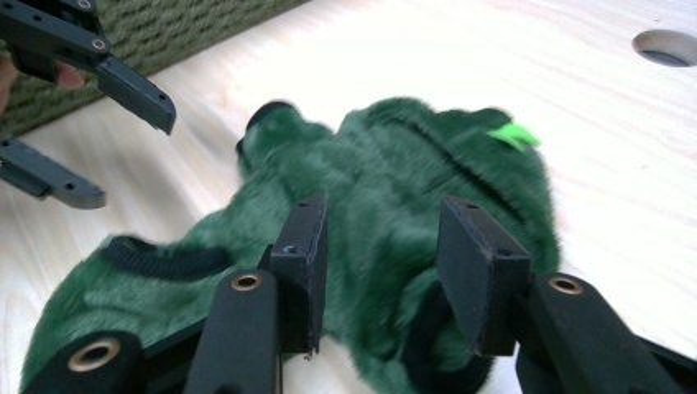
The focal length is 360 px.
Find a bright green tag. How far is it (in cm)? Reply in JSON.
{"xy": [512, 137], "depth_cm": 18.4}
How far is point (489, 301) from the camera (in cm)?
7.1
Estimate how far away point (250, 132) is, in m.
0.20
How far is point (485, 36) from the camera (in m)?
0.30
